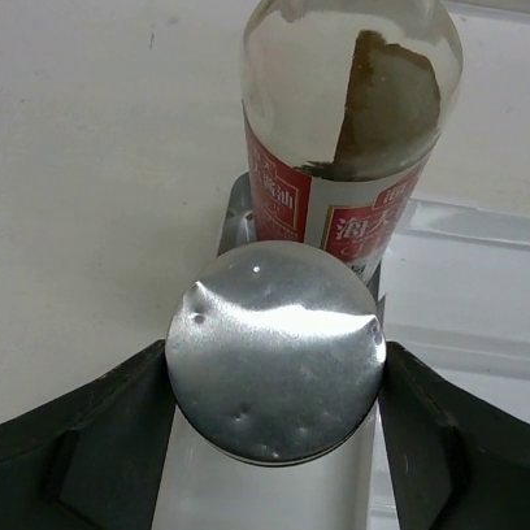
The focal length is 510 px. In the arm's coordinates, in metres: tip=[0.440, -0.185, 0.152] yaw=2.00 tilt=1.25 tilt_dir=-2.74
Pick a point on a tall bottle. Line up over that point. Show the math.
Tall bottle: at (352, 59)
Going straight down, the gripper lands at: (277, 353)
Error right in the picture ~ 0.017 m
Error up in the picture ~ 0.061 m
Picture right, in the arm's axes = (cos(yaw), sin(yaw)) = (cos(2.00), sin(2.00)) = (-0.416, 0.909)
Picture up, in the arm's axes = (-sin(yaw), cos(yaw)) = (-0.909, -0.416)
Move = error right * picture right + error up * picture up = 0.017 * (-0.416, 0.909) + 0.061 * (-0.909, -0.416) = (-0.063, -0.010) m
Goal = tip + move = (0.440, -0.185) + (-0.063, -0.010) = (0.377, -0.195) m
Distance to move = sqrt((-0.063)**2 + (-0.010)**2) = 0.064 m
Lined up before the move (within 0.02 m)? 0.064 >= 0.02, so no
